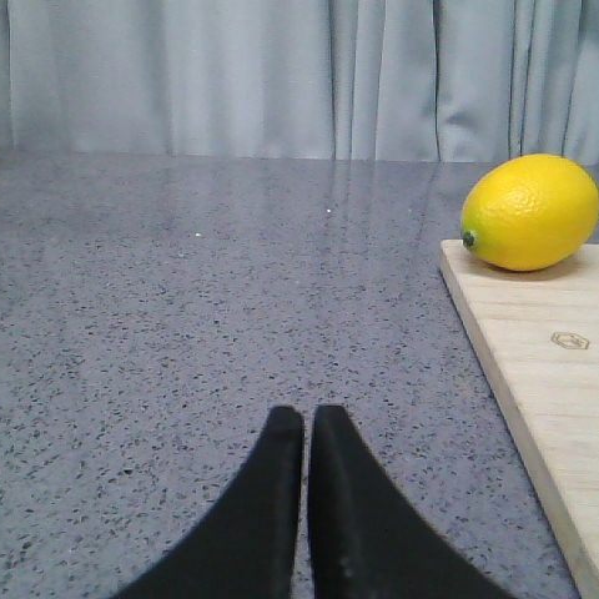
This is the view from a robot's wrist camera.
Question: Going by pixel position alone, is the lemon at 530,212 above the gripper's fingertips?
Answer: yes

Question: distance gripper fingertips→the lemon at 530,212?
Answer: 0.262 meters

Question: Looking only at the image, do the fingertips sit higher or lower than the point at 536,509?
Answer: higher

